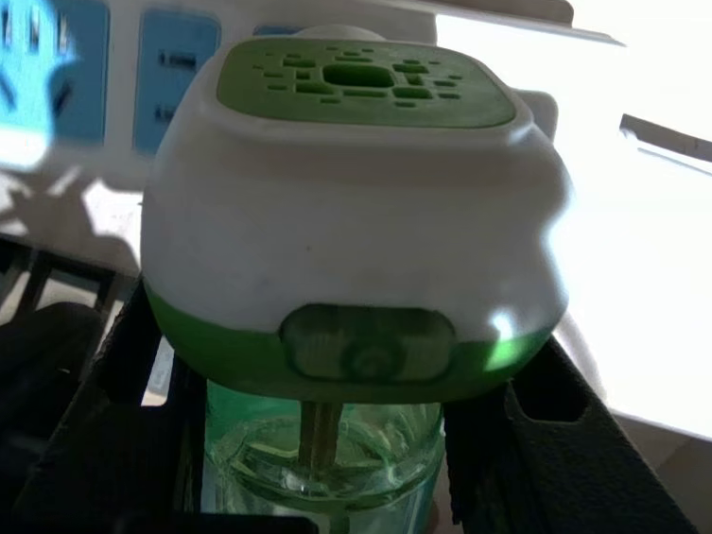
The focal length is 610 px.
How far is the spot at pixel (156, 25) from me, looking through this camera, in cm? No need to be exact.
16cm

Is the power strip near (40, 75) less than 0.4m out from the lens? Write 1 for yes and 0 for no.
1

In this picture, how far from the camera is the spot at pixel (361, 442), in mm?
96mm

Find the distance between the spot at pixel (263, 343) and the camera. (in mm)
70mm

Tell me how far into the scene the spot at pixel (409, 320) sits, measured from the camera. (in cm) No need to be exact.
7cm

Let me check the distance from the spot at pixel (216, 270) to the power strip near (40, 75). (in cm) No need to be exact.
14cm

